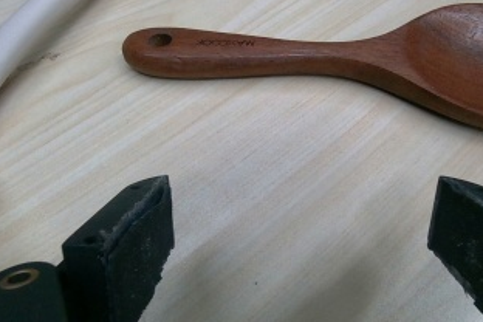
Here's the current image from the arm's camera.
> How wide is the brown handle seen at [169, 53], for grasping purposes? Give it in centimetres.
Approximately 1.9 centimetres
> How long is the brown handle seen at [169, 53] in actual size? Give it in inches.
Approximately 3.9 inches
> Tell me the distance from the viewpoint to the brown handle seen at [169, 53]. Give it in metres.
Approximately 0.148 metres
